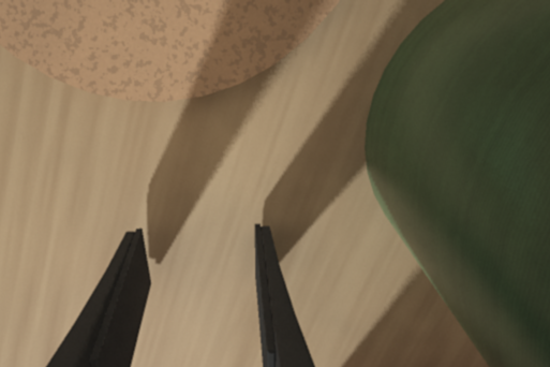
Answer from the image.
- Tell me how far the end effector's fingertips are from the spot at (381, 34).
Options: 12.0 centimetres | 3.8 centimetres | 21.1 centimetres | 6.8 centimetres
- 6.8 centimetres
- Tell me how far the end effector's fingertips are from the spot at (6, 2).
Options: 7.1 centimetres | 13.9 centimetres | 27.1 centimetres | 3.6 centimetres
- 7.1 centimetres
- Tell me how far the end effector's fingertips are from the spot at (100, 260).
Options: 2.9 centimetres | 4.9 centimetres
- 2.9 centimetres
